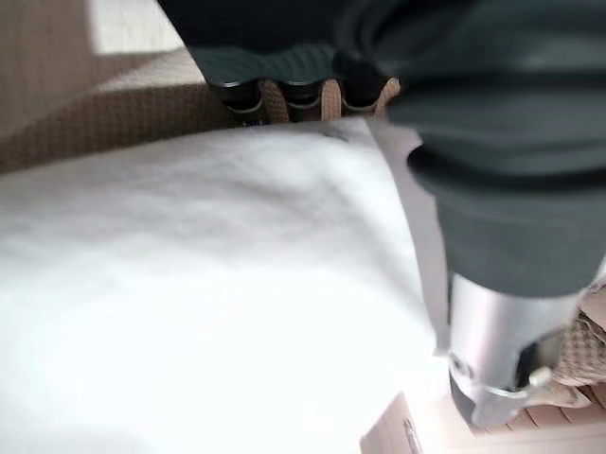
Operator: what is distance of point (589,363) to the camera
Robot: 91.6 centimeters
